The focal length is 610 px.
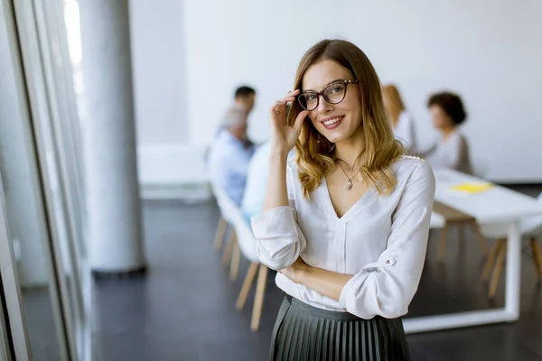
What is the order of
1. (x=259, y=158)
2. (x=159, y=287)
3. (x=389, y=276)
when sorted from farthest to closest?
(x=159, y=287) → (x=259, y=158) → (x=389, y=276)

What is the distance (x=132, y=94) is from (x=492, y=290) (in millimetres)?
3221

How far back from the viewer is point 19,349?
6.45 ft

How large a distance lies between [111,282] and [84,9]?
2.20m

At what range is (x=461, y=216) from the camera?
402 cm

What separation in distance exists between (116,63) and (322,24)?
3873 mm

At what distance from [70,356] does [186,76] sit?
554cm

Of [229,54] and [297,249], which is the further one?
[229,54]

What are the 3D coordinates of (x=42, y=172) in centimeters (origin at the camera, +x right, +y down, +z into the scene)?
(-93, -3, 249)

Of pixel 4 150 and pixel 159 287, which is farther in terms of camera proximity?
pixel 159 287

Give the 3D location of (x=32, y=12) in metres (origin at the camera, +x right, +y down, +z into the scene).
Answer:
(-1.07, -0.76, 2.75)

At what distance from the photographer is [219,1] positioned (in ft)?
25.6

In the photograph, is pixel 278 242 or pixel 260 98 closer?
pixel 278 242

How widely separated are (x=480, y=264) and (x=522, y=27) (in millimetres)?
4280

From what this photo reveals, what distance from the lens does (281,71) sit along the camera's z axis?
8078 mm

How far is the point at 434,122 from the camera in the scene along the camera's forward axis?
18.4 ft

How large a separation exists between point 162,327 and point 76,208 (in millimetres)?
1155

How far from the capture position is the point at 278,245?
5.70 ft

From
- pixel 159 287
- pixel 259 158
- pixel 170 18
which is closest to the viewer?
pixel 259 158

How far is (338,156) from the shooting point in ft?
6.26

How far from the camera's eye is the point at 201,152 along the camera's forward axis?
815 cm

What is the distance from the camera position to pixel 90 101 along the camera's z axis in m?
4.85

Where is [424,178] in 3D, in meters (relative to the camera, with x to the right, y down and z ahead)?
(0.44, -0.01, 1.74)
